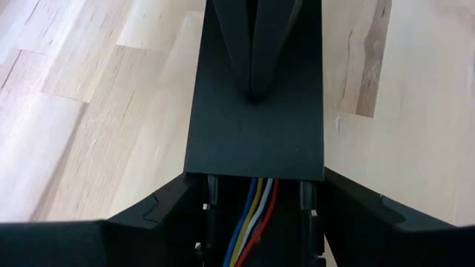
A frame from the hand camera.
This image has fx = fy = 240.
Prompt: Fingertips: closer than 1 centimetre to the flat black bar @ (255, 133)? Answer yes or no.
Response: no

